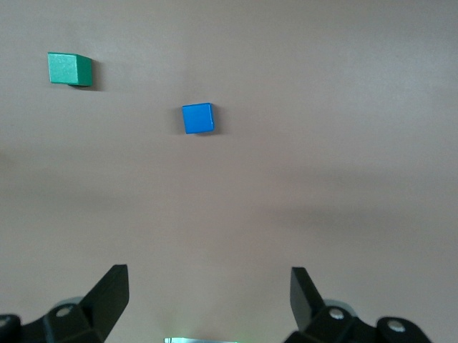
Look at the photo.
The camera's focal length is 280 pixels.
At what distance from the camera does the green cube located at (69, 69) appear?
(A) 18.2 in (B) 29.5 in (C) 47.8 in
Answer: A
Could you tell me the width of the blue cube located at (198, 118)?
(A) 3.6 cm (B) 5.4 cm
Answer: B
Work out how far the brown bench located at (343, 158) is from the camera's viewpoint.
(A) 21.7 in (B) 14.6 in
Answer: A
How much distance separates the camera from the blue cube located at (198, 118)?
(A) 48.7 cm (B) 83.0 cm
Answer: A
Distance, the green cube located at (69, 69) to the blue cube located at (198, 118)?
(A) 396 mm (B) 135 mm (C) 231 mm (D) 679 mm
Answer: C
